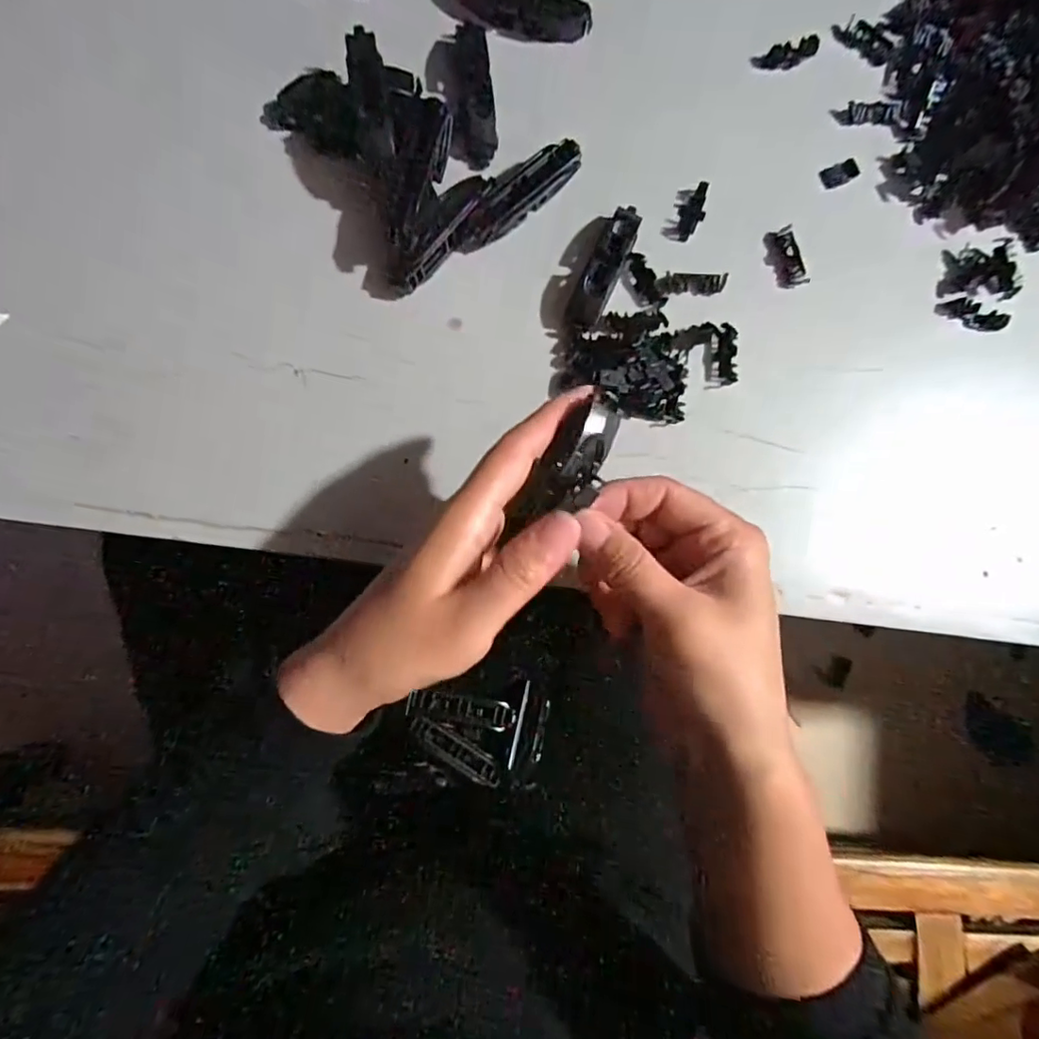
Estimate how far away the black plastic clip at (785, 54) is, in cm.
33.9
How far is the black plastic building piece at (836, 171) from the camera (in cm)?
33.4
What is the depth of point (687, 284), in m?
0.315
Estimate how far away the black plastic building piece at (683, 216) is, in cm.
32.3
